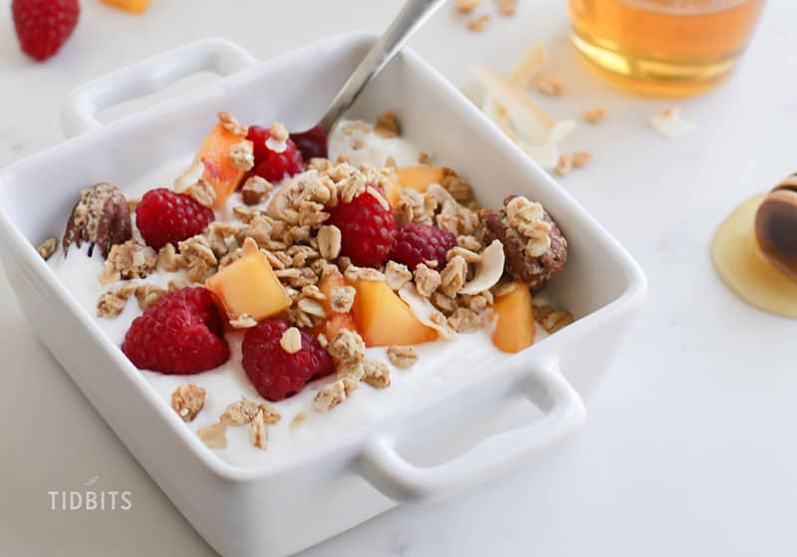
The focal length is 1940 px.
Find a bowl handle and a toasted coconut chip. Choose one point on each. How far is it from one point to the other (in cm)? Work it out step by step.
Bowl handle: pixel (486, 449), depth ≈ 39.7 cm
Toasted coconut chip: pixel (522, 119), depth ≈ 53.4 cm
Difference across the image ≈ 8.1 cm
Depth difference = 53.4 - 39.7 = 13.7 cm
Distance = sqrt(difference across the image^2 + depth difference^2) = sqrt(8.1^2 + 13.7^2) = 15.9 cm
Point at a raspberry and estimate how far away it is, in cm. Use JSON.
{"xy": [178, 335], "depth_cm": 42.0}
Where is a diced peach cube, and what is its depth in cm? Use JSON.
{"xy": [249, 286], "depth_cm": 43.1}
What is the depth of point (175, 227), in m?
0.452
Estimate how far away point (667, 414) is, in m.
0.468
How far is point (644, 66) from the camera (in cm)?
54.0
